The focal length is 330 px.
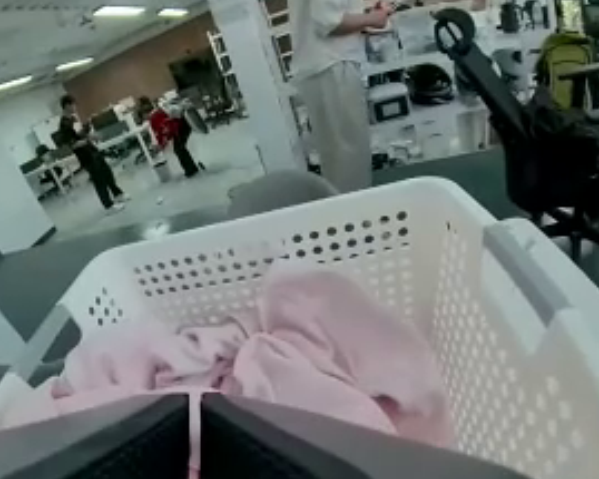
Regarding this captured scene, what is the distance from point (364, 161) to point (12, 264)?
3833 mm

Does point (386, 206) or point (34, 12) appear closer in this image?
point (386, 206)

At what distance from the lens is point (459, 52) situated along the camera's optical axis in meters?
1.15

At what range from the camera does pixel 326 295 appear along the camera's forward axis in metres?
0.31

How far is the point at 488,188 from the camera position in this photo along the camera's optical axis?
2.09m

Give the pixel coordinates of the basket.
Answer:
[535,310]

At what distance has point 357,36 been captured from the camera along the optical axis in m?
1.33

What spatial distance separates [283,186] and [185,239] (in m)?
0.57

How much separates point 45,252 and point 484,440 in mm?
4015

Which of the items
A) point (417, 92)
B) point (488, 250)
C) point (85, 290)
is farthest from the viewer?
point (417, 92)

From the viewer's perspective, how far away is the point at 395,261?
1.112 feet

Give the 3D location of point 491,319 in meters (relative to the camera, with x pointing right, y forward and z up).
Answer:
(0.137, 0.236, -0.055)

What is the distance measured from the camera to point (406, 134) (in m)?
2.99

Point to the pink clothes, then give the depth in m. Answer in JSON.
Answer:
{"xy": [323, 335], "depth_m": 0.304}

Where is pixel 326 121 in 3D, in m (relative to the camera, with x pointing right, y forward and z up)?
(0.131, 1.479, 0.518)

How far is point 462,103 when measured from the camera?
235.8 cm

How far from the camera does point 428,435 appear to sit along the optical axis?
10.74 inches

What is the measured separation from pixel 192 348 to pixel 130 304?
0.14 m

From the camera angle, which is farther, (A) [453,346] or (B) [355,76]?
(B) [355,76]
